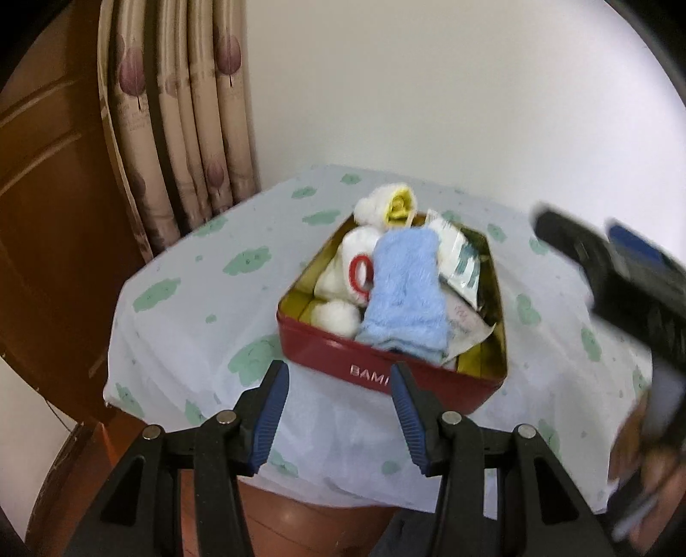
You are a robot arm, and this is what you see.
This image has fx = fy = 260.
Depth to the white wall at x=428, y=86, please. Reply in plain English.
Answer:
About 421 mm.
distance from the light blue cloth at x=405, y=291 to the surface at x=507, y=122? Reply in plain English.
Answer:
532 mm
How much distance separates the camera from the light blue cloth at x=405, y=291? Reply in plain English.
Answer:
192 mm or so.
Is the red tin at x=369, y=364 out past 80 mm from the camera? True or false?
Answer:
true
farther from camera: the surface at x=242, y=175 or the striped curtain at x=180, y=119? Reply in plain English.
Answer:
I think the surface at x=242, y=175.
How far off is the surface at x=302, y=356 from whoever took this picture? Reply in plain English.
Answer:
198 mm or so.
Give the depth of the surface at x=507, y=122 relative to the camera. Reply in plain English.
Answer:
It's about 394 mm away.
